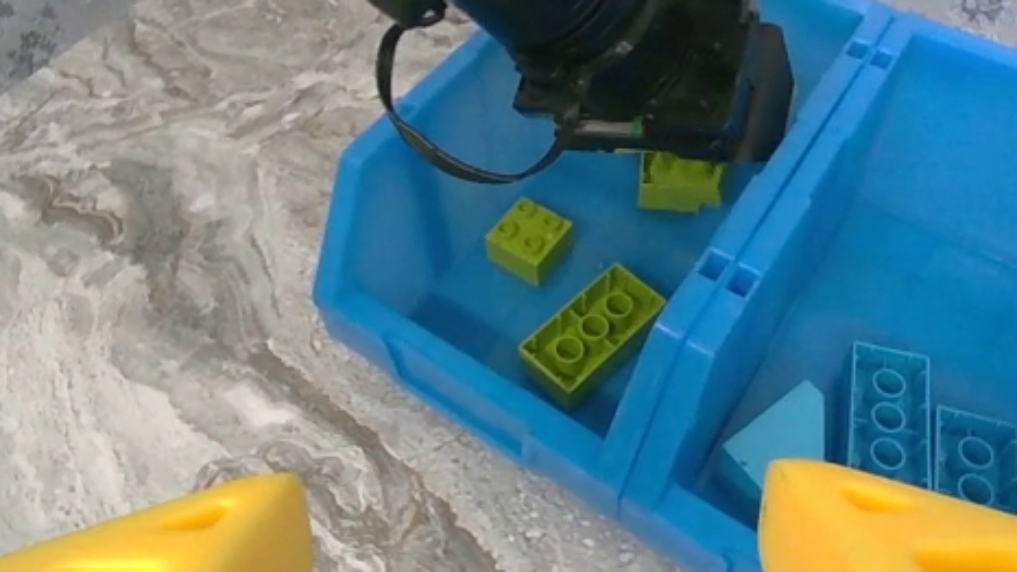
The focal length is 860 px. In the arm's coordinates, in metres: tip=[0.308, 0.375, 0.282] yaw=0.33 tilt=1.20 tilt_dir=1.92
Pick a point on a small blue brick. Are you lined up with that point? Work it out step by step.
Small blue brick: pixel (980, 446)
Going straight down, the gripper lands: below the image
Error right in the image ≈ 0.165 m
Error up in the image ≈ 0.116 m
Image right, in the arm's axes = (cos(yaw), sin(yaw)) = (cos(0.33), sin(0.33)) = (0.946, 0.324)
Image up, in the arm's axes = (-sin(yaw), cos(yaw)) = (-0.324, 0.946)
Move = error right × image right + error up × image up = 0.165 × (0.946, 0.324) + 0.116 × (-0.324, 0.946) = (0.119, 0.163) m
Goal = tip + move = (0.308, 0.375) + (0.119, 0.163) = (0.427, 0.538) m
Distance to move = √(0.119² + 0.163²) = 0.202 m
Lined up (within 0.02 m)? 0.202 ≥ 0.02, so no
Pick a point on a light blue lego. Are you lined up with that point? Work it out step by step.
Light blue lego: pixel (791, 429)
Going straight down, the gripper lands: below the image
Error right in the image ≈ 0.090 m
Error up in the image ≈ 0.120 m
Image right, in the arm's axes = (cos(yaw), sin(yaw)) = (cos(0.33), sin(0.33)) = (0.946, 0.324)
Image up, in the arm's axes = (-sin(yaw), cos(yaw)) = (-0.324, 0.946)
Move = error right × image right + error up × image up = 0.090 × (0.946, 0.324) + 0.120 × (-0.324, 0.946) = (0.046, 0.143) m
Goal = tip + move = (0.308, 0.375) + (0.046, 0.143) = (0.354, 0.518) m
Distance to move = √(0.046² + 0.143²) = 0.150 m
Lined up (within 0.02 m)? 0.150 ≥ 0.02, so no
